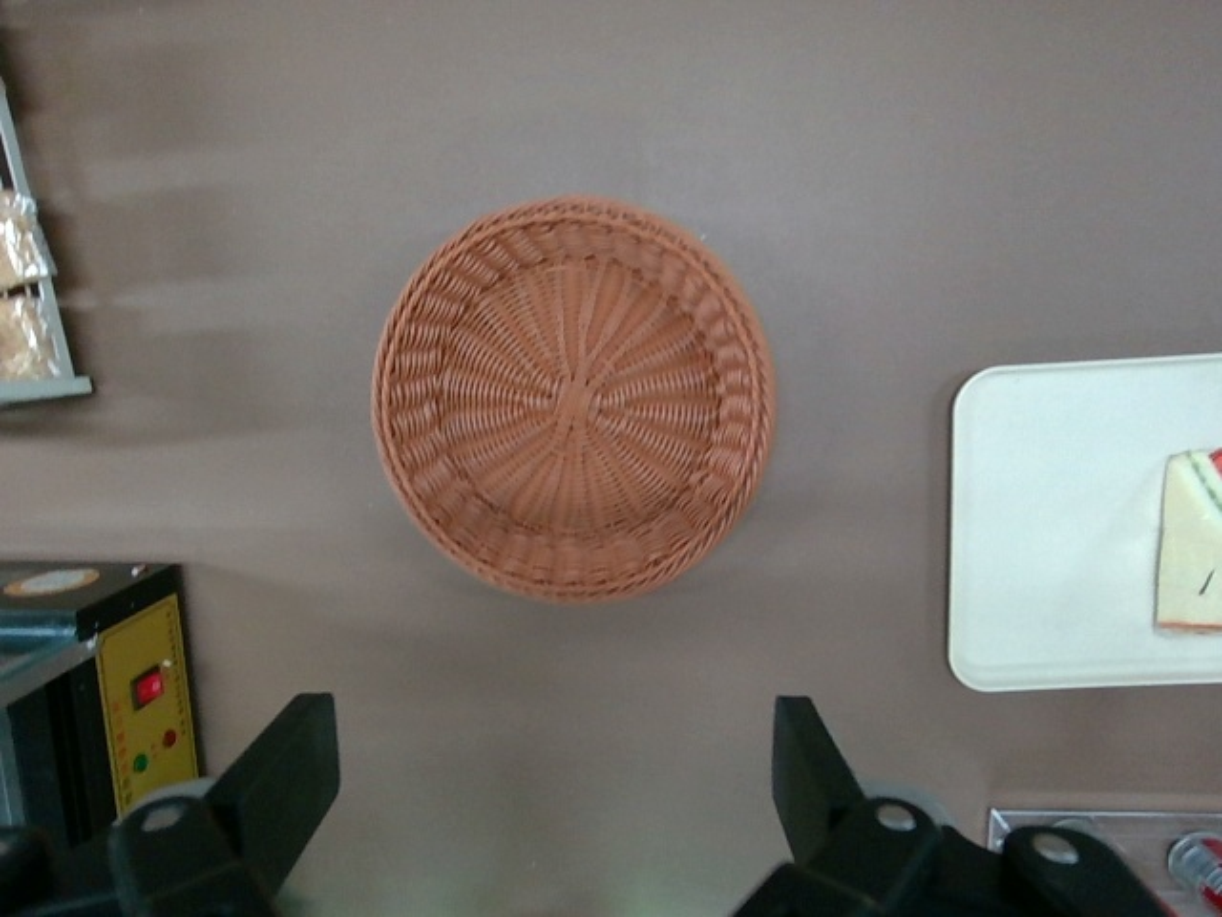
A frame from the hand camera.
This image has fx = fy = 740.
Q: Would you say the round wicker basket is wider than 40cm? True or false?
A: False.
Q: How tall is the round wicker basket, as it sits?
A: Its top is 6.2cm up.
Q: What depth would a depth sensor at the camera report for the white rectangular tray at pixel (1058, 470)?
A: The white rectangular tray at pixel (1058, 470) sits about 57.9cm away.
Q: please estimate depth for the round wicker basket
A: It's about 57.8cm away.
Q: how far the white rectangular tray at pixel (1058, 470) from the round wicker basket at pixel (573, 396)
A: My estimate is 38.5cm.
